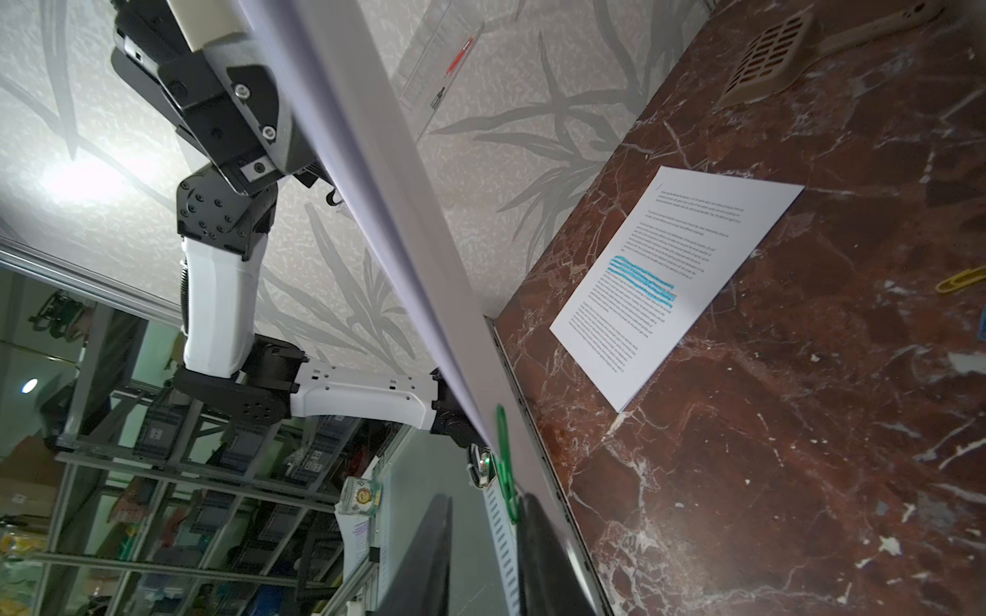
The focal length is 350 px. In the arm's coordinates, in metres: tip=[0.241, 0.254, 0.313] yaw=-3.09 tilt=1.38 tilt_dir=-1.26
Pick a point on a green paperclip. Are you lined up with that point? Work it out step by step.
Green paperclip: pixel (501, 428)
Going straight down, the gripper lands at: (869, 613)
Error right in the picture ≈ 0.003 m
Error up in the picture ≈ 0.022 m
Picture right, in the arm's axes = (cos(yaw), sin(yaw)) = (cos(-3.09), sin(-3.09)) = (-0.999, -0.052)
Picture up, in the arm's axes = (-sin(yaw), cos(yaw)) = (0.052, -0.999)
Move = error right × picture right + error up × picture up = 0.003 × (-0.999, -0.052) + 0.022 × (0.052, -0.999) = (-0.002, -0.022) m
New position = tip + move = (0.241, 0.254) + (-0.002, -0.022) = (0.239, 0.232) m
Distance to move = √((-0.002)² + (-0.022)²) = 0.022 m
Lined up (within 0.02 m)? 0.022 ≥ 0.02, so no
